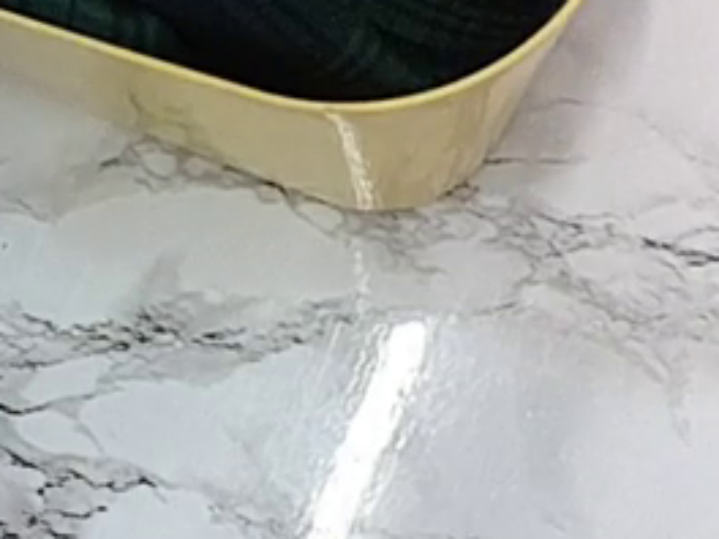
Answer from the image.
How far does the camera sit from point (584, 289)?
about 27.5 cm
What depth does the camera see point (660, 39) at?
about 29.0 cm
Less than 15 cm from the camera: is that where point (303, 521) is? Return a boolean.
false
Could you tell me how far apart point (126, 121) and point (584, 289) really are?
about 15.2 cm
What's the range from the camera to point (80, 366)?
about 27.8 cm
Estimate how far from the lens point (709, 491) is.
about 26.0 cm
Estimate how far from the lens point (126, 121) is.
about 29.2 cm
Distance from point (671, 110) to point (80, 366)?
about 20.1 cm
